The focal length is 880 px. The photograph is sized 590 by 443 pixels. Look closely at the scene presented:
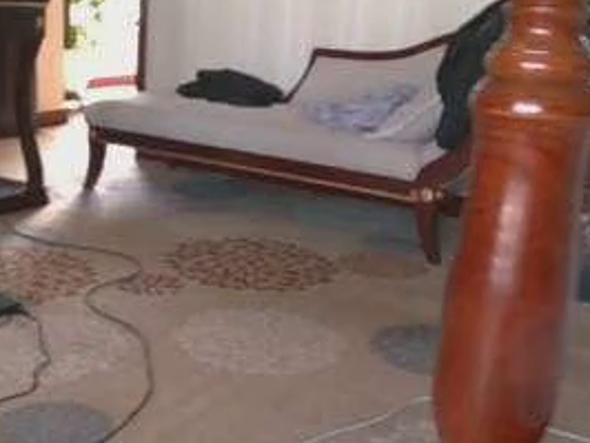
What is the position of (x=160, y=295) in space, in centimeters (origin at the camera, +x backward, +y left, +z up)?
(-254.4, 39.5, -22.0)

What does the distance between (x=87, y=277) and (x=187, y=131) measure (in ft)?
3.311

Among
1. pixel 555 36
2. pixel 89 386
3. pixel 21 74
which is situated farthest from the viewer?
pixel 21 74

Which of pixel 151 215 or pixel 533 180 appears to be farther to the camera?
pixel 151 215

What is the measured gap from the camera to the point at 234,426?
181.8cm

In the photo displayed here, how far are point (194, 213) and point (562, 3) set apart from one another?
2.939 m

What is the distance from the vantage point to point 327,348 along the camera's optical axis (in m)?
2.268

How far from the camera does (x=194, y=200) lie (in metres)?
3.681

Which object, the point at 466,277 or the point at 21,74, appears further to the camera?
the point at 21,74

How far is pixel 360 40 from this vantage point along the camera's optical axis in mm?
3863

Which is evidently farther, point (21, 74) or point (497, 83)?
point (21, 74)

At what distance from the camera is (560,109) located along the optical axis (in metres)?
0.610

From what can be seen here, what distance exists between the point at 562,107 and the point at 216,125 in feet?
9.386

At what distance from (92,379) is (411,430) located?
28.52 inches

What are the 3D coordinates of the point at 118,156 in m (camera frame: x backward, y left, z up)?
(-4.416, 0.895, 0.328)

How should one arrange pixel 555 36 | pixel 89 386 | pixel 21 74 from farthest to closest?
pixel 21 74 > pixel 89 386 > pixel 555 36

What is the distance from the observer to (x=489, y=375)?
66.3cm

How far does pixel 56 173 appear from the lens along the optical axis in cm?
394.2

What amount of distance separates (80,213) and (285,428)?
1.778 metres

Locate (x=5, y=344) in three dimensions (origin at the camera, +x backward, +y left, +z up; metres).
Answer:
(-2.106, 0.716, -0.305)

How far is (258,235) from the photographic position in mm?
3234

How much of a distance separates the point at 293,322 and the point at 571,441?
819 mm

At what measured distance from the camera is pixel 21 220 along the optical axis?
316.8 cm
